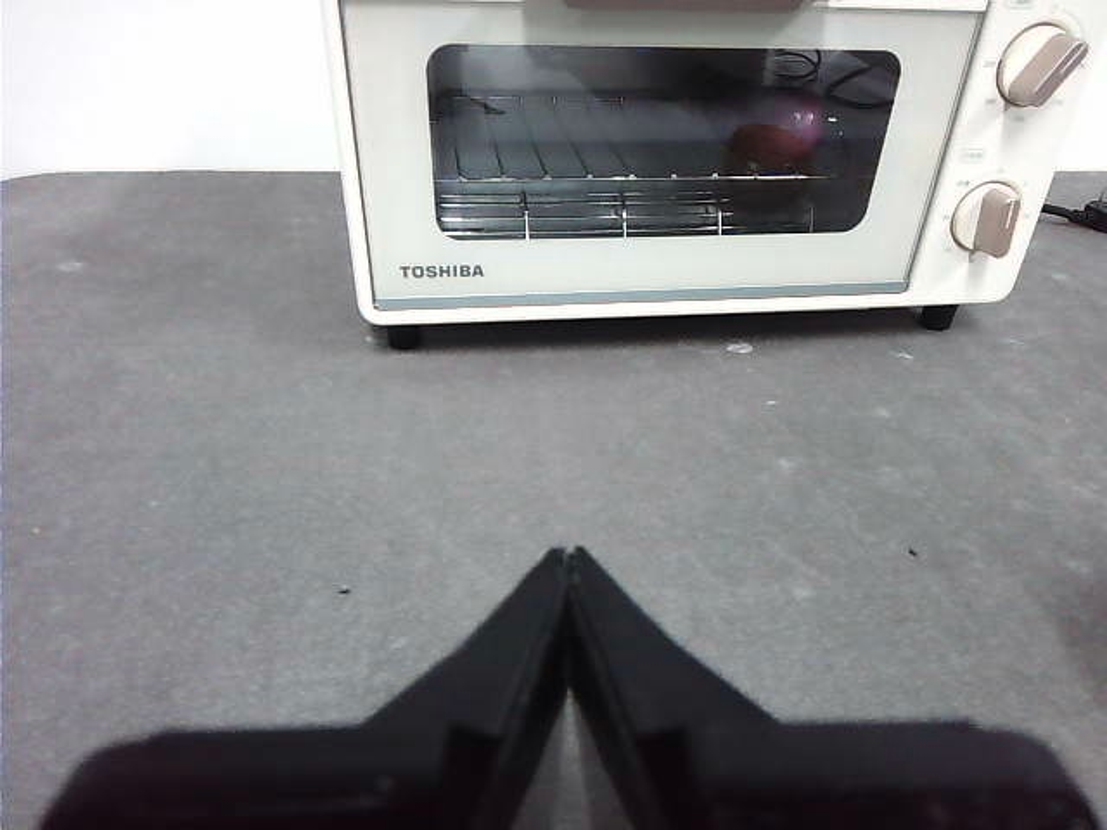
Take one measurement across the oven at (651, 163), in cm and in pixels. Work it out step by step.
True size ≈ 35.1 cm
Edges: (343, 163), (1052, 163)
Size in the image = 1052 - 343 = 709 px
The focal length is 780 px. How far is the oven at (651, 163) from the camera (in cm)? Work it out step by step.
Distance = focal length · true size / size in the image = 780 · 35.1 / 709 = 38.6 cm
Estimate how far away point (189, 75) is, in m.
0.663
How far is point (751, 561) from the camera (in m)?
0.305
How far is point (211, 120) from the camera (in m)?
0.684
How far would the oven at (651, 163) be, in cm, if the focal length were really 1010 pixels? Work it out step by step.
Distance = focal length · true size / size in the image = 1010 · 35.1 / 709 = 50.0 cm
